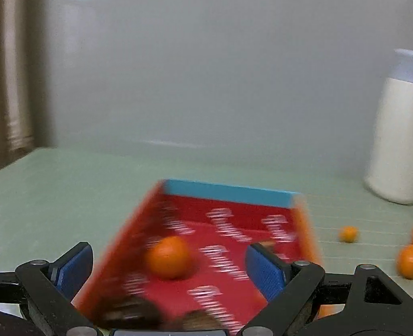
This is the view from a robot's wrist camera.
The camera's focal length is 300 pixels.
From the camera's point of view, which is nearer: the spot at pixel (305, 264) or the spot at pixel (170, 131)?
=> the spot at pixel (305, 264)
From where this photo was taken, how far away is the red-lined cardboard box near (226, 192)?
=> 36.1 cm
How far does the spot at pixel (305, 264) sit from the red-lined cardboard box near (226, 192)?
=> 25.9 cm
the camera and the spot at pixel (50, 201) less than 90 cm apart? (Y/N)
=> Y
Distance of the spot at pixel (130, 157) from camera < 30 cm? (Y/N)
=> N
which of the spot at pixel (406, 84) and the spot at pixel (67, 69) does the camera see from farther away
=> the spot at pixel (67, 69)
